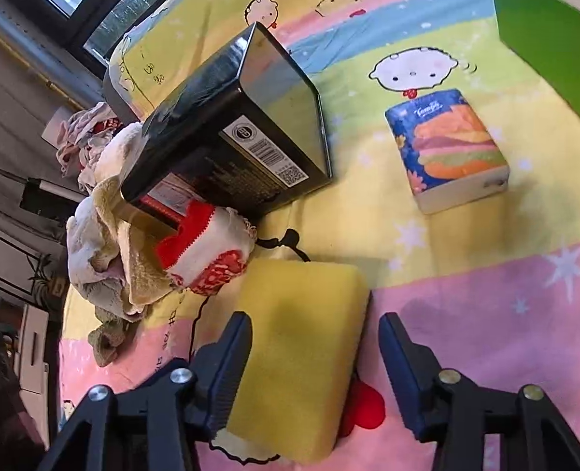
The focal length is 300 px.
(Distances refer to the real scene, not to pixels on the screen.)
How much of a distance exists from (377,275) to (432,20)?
0.277m

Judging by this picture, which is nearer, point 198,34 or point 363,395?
point 363,395

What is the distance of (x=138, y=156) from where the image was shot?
18.6cm

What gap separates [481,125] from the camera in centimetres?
12.4

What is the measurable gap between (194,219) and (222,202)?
0.072ft

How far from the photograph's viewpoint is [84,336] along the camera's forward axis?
1.073ft

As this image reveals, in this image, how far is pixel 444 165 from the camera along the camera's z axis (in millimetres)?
125

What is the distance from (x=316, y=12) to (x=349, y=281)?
0.446 meters

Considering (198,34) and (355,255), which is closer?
(355,255)

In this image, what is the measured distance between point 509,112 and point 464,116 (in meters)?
0.048

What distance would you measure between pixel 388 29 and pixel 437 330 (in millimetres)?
305

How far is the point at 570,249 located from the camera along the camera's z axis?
92 mm

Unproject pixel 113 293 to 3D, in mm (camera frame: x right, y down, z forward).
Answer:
(-171, 53, 246)

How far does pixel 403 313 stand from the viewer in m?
0.131

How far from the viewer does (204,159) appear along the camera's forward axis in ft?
0.526

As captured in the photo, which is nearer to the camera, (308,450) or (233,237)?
(308,450)

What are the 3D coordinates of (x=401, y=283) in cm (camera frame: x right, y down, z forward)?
(5.5, 2.4, 13.9)

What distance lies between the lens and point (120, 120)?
2.163 feet

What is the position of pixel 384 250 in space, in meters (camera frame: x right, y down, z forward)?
(0.050, 0.008, 0.153)

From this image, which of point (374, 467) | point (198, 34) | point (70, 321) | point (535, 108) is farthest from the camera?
point (198, 34)

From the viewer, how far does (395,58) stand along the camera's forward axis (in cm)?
22.4

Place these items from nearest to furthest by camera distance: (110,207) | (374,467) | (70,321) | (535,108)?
(374,467), (535,108), (110,207), (70,321)
